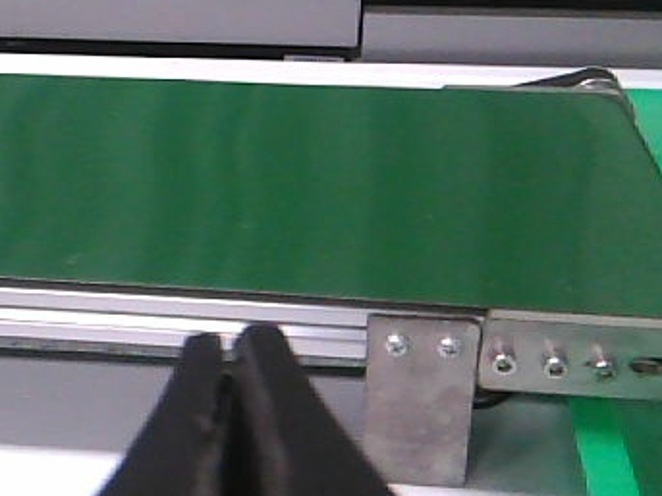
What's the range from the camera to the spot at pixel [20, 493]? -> Roughly 319mm.
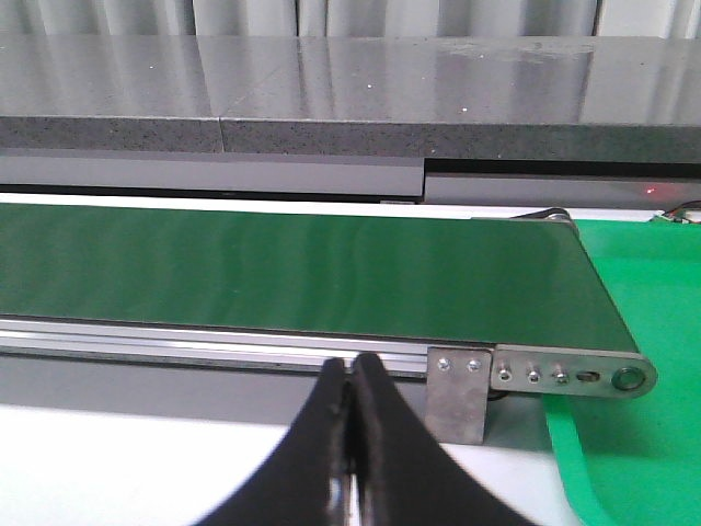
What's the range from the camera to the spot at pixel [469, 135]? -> Roughly 557mm.
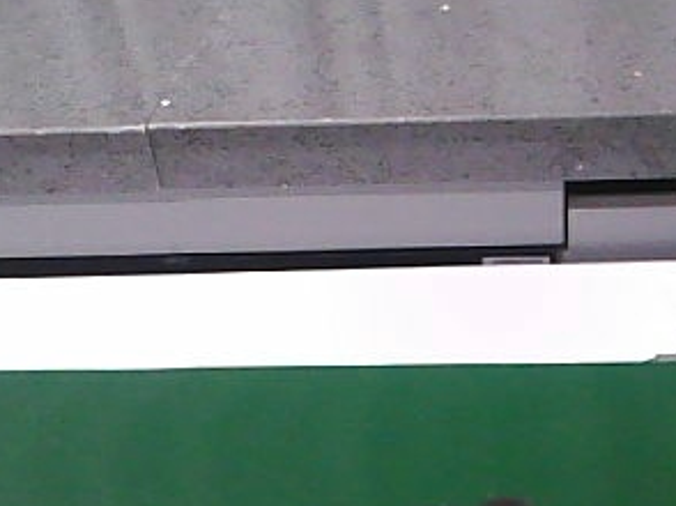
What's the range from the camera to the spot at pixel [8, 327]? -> Roughly 639mm.
